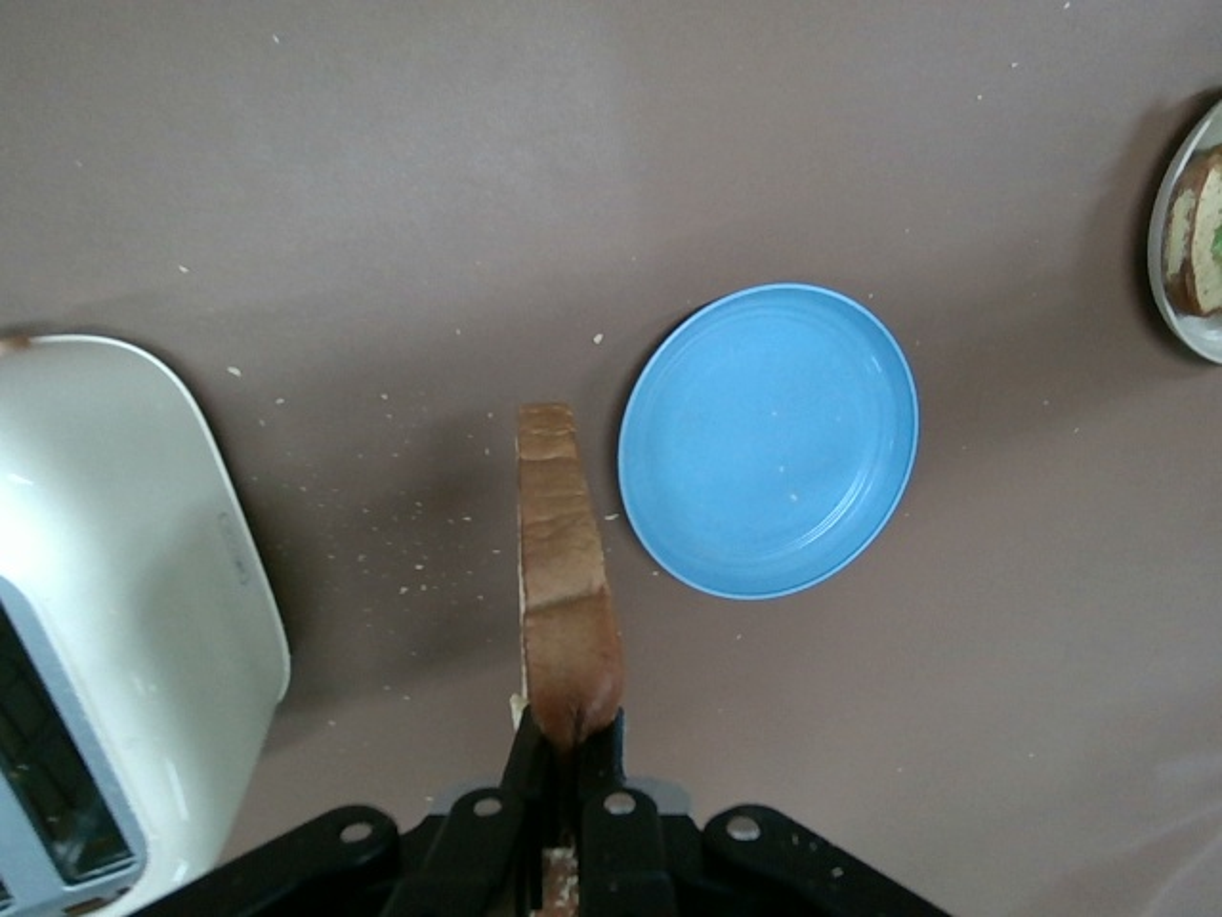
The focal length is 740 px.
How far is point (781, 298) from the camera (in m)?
0.436
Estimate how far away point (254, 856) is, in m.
0.104
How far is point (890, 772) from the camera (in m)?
0.581
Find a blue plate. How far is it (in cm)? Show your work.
Location: (770, 430)
Endpoints: (768, 285), (768, 597)
Apparent size = 597 - 285 = 312 px
True size ~ 19.7 cm
Distance from the camera = focal length * true size / apparent size = 740 * 19.7 / 312 = 46.7 cm
